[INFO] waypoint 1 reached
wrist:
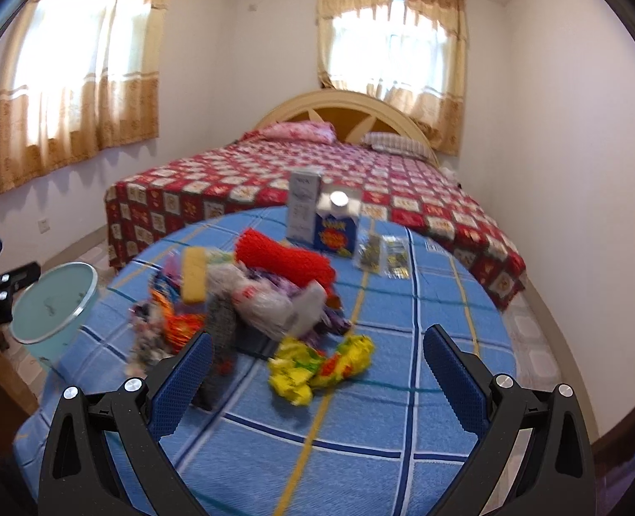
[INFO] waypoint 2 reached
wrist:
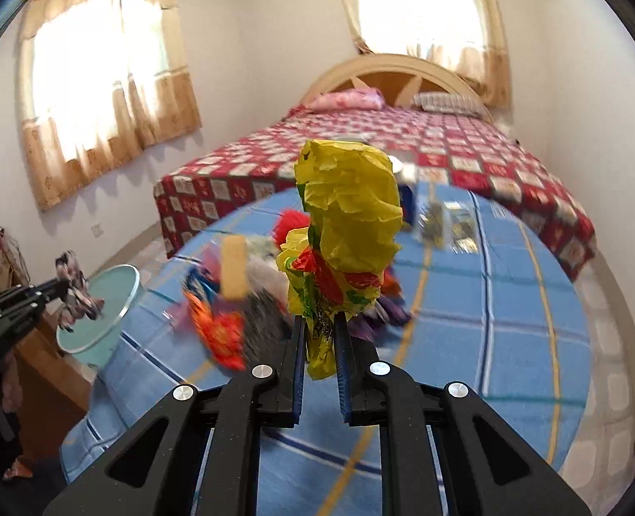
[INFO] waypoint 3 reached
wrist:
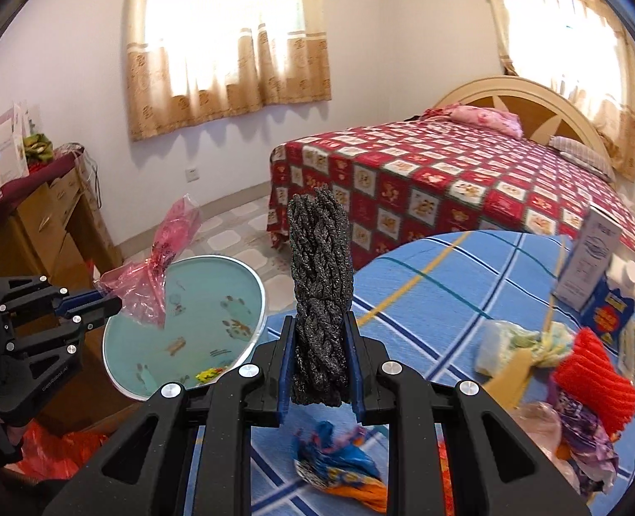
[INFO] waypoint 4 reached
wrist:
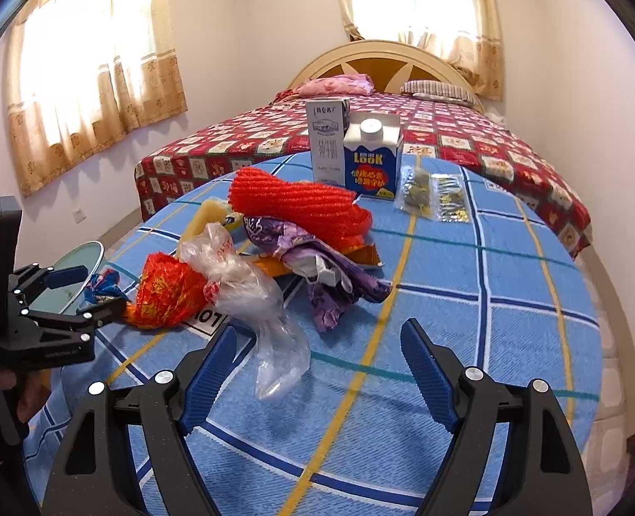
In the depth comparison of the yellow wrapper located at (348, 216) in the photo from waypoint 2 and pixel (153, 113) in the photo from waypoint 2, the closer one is the yellow wrapper located at (348, 216) in the photo from waypoint 2.
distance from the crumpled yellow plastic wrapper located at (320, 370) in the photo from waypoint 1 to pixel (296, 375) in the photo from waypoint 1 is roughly 2.5 centimetres
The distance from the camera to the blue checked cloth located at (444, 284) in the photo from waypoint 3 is 25.4 centimetres.
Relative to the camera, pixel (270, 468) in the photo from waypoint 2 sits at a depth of 13.5 centimetres.
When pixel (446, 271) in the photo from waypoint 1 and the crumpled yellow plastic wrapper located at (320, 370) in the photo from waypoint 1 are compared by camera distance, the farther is pixel (446, 271) in the photo from waypoint 1.
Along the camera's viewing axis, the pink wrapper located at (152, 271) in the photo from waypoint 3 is 18.4 centimetres out.
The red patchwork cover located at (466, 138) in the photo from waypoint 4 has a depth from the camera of 57.8 centimetres.
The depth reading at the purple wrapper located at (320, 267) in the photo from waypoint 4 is 15.6 centimetres.
